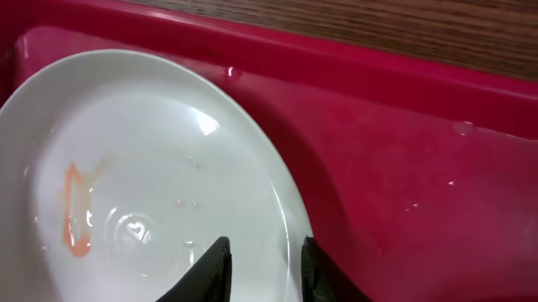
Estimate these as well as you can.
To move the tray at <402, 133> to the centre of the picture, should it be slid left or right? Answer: Left
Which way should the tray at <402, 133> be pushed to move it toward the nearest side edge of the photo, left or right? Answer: Right
